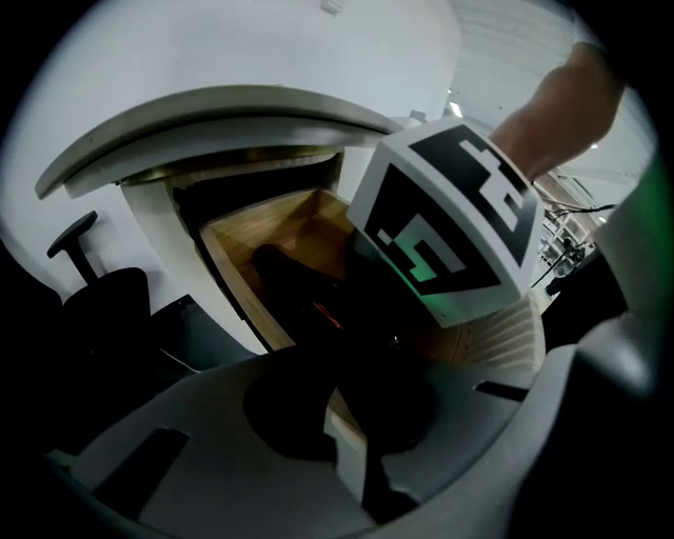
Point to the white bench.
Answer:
(210, 115)

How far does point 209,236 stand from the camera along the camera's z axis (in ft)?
0.531

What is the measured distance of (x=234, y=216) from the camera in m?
0.189

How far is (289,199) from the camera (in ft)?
0.793
